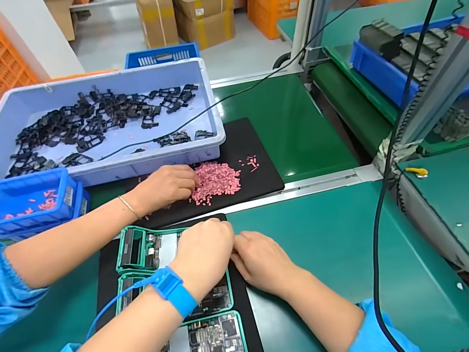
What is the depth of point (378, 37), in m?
0.607
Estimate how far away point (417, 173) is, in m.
0.491
